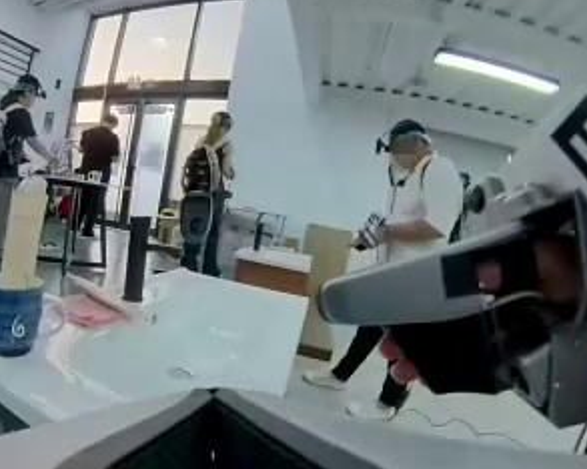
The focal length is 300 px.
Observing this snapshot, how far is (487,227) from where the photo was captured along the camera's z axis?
0.586 feet

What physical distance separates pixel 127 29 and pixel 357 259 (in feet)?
19.34

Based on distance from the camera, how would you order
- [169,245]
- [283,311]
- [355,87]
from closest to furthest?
[283,311], [169,245], [355,87]

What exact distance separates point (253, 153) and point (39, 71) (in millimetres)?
4976

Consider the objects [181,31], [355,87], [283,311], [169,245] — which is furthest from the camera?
[181,31]

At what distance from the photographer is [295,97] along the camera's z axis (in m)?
4.07

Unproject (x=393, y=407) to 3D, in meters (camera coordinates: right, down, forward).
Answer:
(0.620, 0.993, 1.645)

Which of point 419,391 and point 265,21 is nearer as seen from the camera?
point 419,391

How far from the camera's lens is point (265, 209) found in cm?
414.8

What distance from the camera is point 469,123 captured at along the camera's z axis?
13.015 feet

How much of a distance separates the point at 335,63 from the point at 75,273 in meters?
3.55

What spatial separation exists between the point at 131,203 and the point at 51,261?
9.879 ft

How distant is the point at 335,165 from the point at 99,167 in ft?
10.16

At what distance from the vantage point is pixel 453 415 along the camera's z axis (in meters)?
1.77

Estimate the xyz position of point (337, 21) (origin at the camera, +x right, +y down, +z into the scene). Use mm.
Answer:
(489, -1968, 2551)

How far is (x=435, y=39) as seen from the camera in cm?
257.6

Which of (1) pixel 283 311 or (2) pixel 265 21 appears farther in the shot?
(2) pixel 265 21

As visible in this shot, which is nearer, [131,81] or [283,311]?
[283,311]

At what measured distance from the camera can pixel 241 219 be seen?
3.84 meters

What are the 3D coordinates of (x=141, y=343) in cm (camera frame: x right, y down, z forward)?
(-22.1, 16.6, 39.4)

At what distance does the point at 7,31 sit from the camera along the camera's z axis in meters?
3.46

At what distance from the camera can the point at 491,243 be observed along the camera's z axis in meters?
0.14

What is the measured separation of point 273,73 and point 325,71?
33.21 inches
